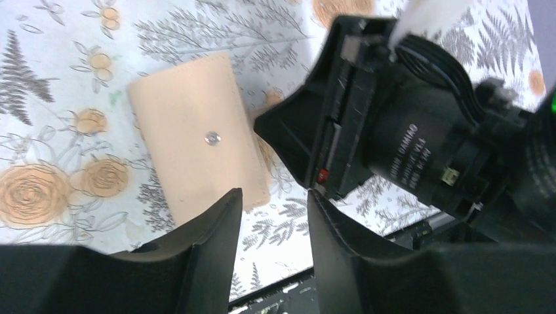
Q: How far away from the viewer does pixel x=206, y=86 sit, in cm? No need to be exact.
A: Roughly 20 cm
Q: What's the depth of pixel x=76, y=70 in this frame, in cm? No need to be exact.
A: Roughly 19 cm
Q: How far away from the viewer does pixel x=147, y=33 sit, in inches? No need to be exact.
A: Roughly 8 in
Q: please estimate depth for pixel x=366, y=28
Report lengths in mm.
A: Roughly 122 mm
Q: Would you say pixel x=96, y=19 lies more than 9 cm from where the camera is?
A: Yes
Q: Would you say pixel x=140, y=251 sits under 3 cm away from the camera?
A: No
